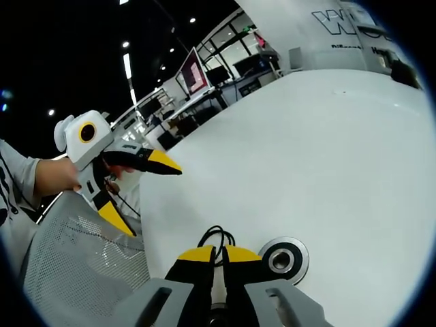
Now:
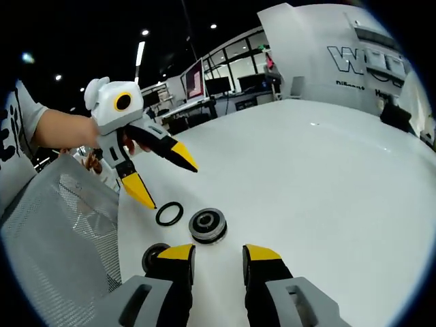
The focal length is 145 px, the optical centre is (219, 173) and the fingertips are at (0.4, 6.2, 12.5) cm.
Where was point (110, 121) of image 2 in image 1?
[82, 155]
